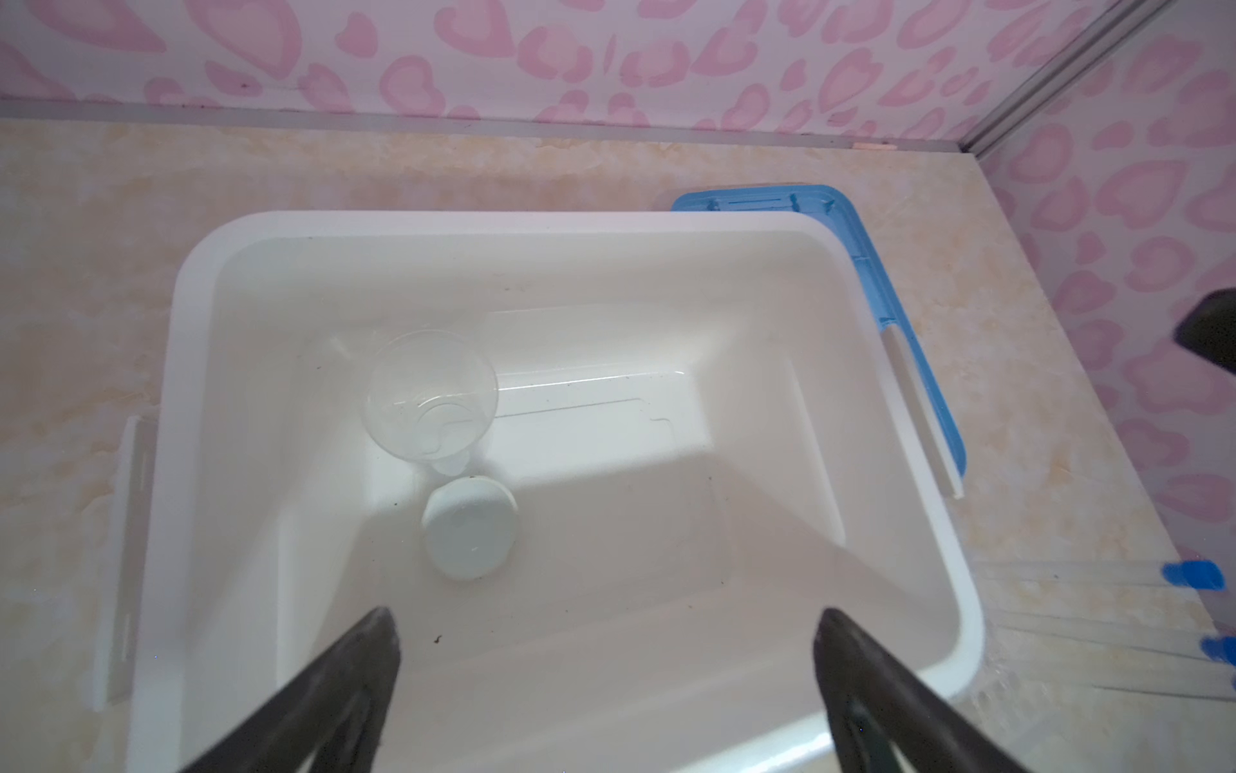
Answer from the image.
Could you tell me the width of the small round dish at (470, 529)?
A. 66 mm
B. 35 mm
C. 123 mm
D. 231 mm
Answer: A
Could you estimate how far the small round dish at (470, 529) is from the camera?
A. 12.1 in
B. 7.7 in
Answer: A
